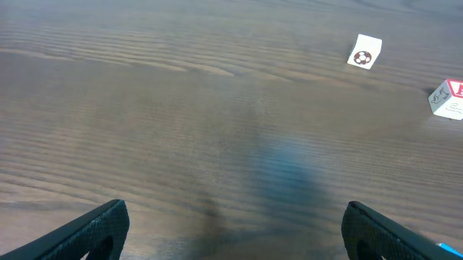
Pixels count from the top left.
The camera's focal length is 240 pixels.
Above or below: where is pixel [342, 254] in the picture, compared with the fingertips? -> Below.
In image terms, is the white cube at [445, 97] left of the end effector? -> No.
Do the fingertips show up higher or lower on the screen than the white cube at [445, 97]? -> Lower.
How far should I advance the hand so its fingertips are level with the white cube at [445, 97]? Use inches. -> 6.9 in forward.
